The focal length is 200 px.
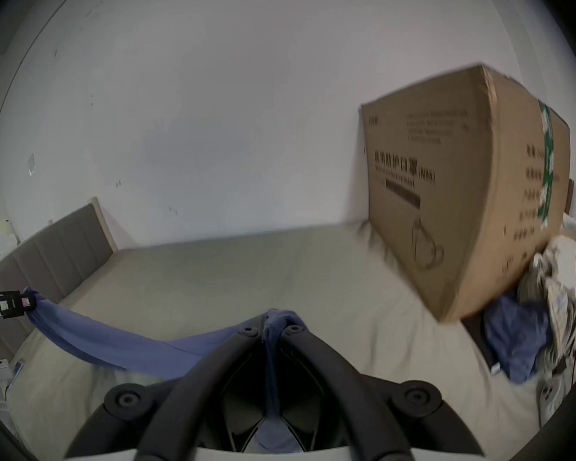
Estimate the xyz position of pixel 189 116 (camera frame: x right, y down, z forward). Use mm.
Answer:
(-411, -490, 698)

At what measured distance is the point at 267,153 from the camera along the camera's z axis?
0.771 m

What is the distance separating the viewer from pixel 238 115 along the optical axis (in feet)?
2.309

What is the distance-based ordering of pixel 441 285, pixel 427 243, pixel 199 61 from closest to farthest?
pixel 441 285 < pixel 427 243 < pixel 199 61

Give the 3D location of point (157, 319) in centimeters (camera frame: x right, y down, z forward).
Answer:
(-36.0, 25.2, 44.4)

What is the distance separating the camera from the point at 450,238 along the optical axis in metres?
0.309

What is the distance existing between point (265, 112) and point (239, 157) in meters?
0.215

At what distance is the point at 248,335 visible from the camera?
0.082m

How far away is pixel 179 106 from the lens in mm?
674

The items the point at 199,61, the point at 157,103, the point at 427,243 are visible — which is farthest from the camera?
the point at 157,103

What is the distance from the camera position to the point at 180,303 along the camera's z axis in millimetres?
506

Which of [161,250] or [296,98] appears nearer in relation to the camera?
[296,98]

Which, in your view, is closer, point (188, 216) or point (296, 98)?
point (296, 98)

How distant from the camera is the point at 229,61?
1.962 ft

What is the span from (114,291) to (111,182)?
0.650 meters

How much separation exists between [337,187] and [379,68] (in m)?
0.561

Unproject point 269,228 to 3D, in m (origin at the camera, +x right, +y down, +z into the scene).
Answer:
(-0.084, -0.011, 0.912)

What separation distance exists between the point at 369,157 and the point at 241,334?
783 mm

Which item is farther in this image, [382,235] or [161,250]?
[161,250]

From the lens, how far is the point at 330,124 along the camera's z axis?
28.11 inches

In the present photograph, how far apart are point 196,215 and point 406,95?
0.935 m

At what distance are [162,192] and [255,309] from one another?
0.759m

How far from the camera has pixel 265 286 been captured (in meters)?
0.545
